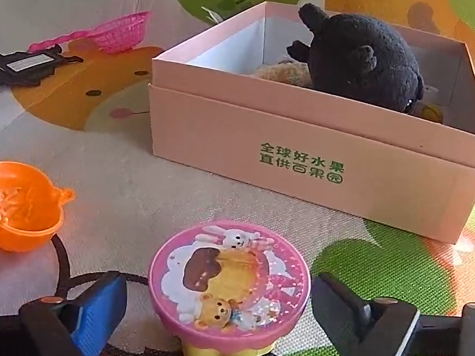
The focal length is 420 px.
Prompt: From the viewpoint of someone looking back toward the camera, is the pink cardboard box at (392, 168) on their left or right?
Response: left

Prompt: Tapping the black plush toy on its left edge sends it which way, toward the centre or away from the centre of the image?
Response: away from the centre

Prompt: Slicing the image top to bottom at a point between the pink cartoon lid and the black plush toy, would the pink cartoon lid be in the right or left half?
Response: left

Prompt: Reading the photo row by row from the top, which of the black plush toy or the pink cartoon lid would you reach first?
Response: the black plush toy

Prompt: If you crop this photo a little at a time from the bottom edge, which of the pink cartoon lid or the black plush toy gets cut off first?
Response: the pink cartoon lid

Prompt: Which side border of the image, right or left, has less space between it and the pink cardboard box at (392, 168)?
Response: right

